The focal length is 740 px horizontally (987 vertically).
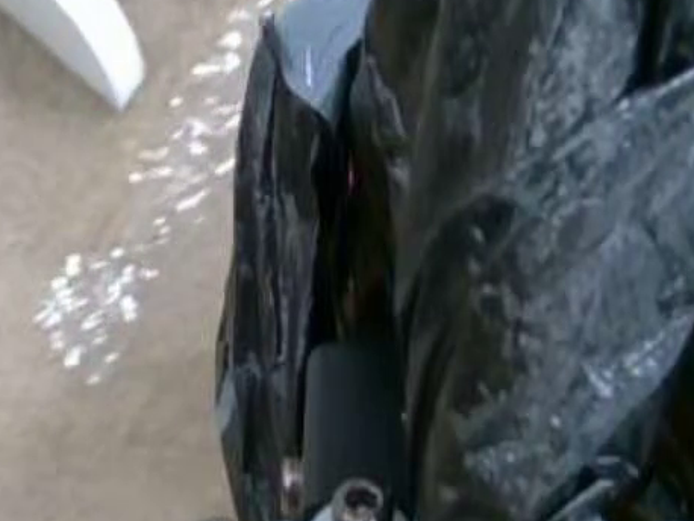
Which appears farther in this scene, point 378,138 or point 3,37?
point 3,37

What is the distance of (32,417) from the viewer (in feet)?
1.263

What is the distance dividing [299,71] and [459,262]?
1.87 inches

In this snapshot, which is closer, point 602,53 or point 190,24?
point 602,53

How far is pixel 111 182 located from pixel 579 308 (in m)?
0.387

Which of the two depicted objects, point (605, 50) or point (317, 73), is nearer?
point (605, 50)

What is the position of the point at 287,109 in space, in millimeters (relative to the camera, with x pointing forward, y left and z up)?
(124, 10, 19)

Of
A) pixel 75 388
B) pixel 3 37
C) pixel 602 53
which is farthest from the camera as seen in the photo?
pixel 3 37

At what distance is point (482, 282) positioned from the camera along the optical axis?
88 millimetres

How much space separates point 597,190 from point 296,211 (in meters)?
0.053

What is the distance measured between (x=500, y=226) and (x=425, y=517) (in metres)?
0.029

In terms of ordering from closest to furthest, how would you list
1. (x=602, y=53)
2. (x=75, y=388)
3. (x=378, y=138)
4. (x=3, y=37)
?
1. (x=602, y=53)
2. (x=378, y=138)
3. (x=75, y=388)
4. (x=3, y=37)

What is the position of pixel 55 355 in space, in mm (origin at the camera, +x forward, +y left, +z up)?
(397, 158, -39)

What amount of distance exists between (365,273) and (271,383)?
24 millimetres

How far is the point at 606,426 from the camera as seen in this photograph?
8.8cm

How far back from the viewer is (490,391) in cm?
8.8

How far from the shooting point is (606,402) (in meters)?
0.088

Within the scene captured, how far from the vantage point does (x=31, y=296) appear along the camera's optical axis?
0.404 meters

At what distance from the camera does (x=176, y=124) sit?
45.4 centimetres

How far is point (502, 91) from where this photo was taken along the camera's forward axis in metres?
0.087

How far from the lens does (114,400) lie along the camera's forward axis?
1.302ft

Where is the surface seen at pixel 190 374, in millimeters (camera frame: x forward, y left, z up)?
(411, 88, -48)

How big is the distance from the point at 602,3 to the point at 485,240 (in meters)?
0.024
